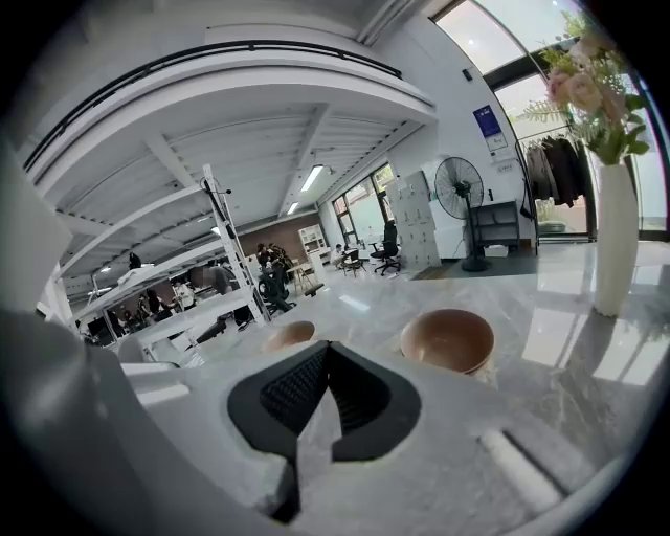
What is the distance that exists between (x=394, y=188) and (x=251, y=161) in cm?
272.0

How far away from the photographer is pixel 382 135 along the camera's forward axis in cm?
272.1

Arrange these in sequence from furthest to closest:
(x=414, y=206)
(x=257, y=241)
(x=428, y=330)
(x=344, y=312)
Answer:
(x=257, y=241) > (x=414, y=206) > (x=344, y=312) > (x=428, y=330)

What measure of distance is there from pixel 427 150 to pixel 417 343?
349.5 cm

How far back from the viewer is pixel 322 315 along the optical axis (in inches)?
17.97

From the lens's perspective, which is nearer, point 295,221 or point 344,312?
point 344,312

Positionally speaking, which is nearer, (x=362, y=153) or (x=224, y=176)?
(x=224, y=176)

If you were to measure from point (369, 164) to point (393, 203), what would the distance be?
1.537 metres

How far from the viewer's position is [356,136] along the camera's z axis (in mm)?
2574

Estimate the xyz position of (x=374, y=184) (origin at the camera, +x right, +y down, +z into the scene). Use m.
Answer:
(1.236, -2.296, 4.170)

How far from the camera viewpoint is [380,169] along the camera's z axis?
3791mm

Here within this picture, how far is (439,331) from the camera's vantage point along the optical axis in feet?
0.685

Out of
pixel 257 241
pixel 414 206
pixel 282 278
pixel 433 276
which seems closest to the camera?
pixel 433 276

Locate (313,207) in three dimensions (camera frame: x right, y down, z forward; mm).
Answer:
(-605, -1985, 5297)

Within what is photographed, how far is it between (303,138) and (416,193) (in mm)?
2171

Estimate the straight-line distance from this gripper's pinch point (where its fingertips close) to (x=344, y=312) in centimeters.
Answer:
33.6

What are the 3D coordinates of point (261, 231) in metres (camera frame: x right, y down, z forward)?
(-2.381, -1.132, 5.103)

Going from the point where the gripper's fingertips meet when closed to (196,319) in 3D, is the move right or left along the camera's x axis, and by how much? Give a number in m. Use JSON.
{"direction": "left", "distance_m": 0.937}

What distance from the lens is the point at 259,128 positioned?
63.59 inches

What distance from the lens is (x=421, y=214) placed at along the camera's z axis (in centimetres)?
258.3

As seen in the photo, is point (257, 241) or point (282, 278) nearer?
point (282, 278)

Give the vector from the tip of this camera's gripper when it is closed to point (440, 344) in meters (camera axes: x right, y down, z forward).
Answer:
(0.176, 0.071, 0.095)

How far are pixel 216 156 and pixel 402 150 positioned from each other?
3434mm

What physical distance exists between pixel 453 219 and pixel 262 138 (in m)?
3.151

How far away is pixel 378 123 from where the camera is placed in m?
2.243

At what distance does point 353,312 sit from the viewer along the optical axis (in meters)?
0.416

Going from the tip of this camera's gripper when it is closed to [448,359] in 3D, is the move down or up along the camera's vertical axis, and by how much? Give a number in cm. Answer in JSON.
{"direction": "down", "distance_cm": 8.4}
